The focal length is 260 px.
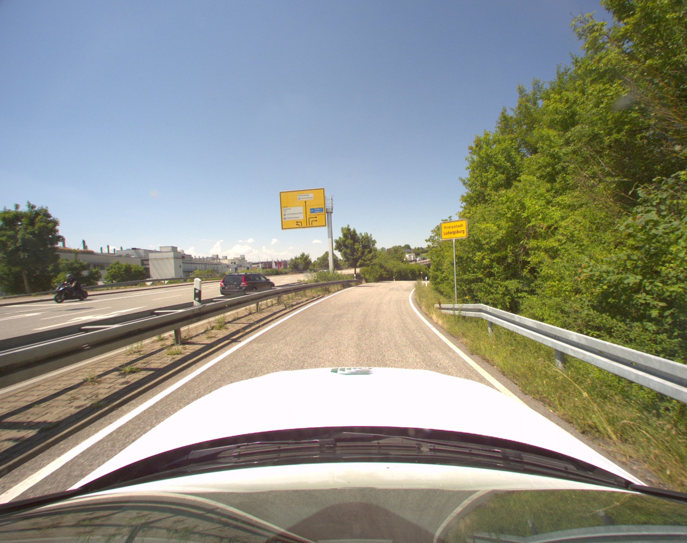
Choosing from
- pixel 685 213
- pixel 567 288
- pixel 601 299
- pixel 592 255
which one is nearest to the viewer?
pixel 685 213

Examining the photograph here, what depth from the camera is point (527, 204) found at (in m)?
7.65

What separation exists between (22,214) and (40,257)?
429cm

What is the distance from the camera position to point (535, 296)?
21.8 ft

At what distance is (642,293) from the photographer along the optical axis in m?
3.57

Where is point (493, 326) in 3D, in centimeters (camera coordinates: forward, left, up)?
(578, -326, -125)

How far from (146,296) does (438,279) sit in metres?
20.0

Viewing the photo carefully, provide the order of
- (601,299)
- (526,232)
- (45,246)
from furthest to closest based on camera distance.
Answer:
(45,246), (526,232), (601,299)

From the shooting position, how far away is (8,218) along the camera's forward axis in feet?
70.1

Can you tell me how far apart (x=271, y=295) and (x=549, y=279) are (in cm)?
824

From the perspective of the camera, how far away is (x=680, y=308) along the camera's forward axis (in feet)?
10.0

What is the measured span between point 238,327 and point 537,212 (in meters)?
10.0

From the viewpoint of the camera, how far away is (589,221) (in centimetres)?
623

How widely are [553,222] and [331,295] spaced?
37.1 ft

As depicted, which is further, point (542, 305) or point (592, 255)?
point (542, 305)

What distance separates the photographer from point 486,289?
827cm

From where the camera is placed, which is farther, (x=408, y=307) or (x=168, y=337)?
(x=408, y=307)

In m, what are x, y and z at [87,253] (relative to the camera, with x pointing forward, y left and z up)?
(77.72, 78.77, 4.87)

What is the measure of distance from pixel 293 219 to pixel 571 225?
20.5m

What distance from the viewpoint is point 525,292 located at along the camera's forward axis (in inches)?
300

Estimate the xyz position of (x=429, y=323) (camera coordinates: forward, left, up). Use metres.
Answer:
(7.50, -2.36, -1.54)

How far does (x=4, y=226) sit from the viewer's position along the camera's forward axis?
70.2 feet

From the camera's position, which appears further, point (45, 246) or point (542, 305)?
point (45, 246)
